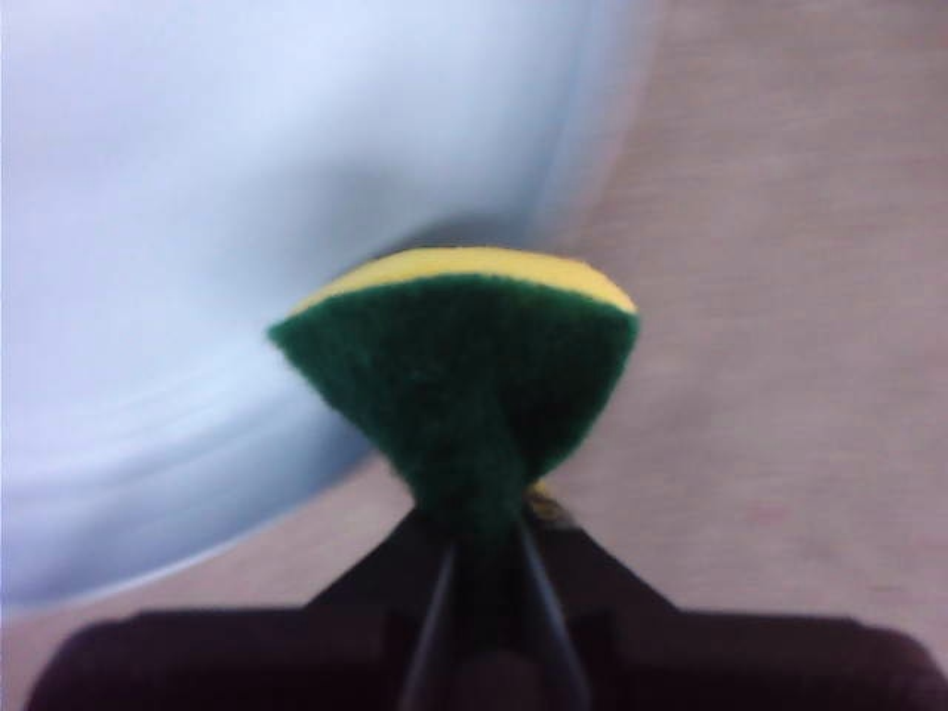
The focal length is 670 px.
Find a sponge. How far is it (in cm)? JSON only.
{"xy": [476, 359], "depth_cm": 10.1}
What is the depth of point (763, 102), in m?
0.336
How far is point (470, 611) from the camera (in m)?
0.105
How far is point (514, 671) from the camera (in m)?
0.085
